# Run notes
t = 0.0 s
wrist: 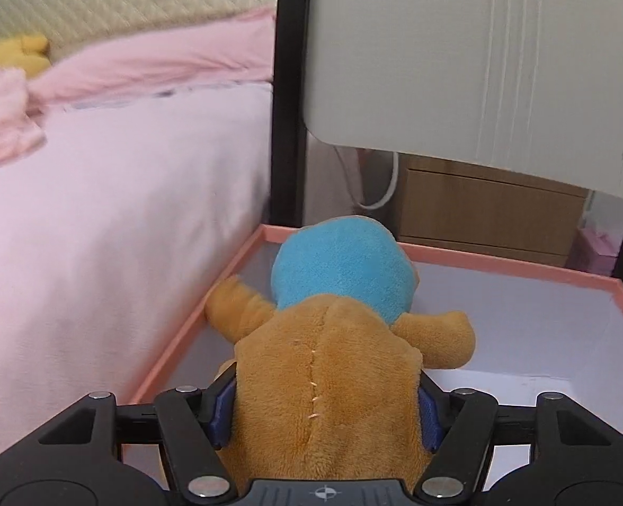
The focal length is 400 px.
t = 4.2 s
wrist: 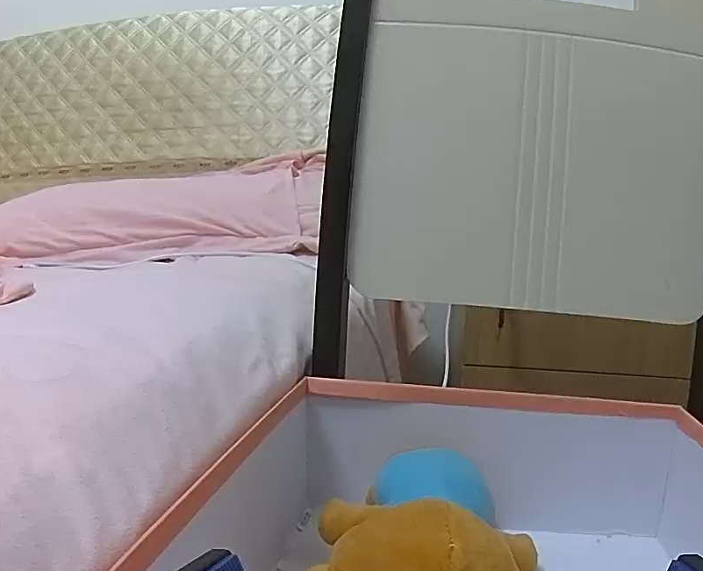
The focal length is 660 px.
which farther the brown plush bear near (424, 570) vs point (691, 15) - Point (691, 15).
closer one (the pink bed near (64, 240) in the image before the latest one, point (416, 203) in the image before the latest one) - The pink bed near (64, 240) in the image before the latest one.
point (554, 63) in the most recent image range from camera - 501mm.
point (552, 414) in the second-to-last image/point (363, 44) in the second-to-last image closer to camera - Point (552, 414) in the second-to-last image.
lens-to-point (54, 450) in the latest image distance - 250mm.
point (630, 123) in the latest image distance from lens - 490mm.
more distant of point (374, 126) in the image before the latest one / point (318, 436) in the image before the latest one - Point (374, 126) in the image before the latest one.
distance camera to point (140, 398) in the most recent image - 317mm.
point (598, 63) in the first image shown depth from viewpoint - 221mm.
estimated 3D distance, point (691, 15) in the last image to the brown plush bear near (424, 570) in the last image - 492mm.
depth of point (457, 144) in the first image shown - 279mm.
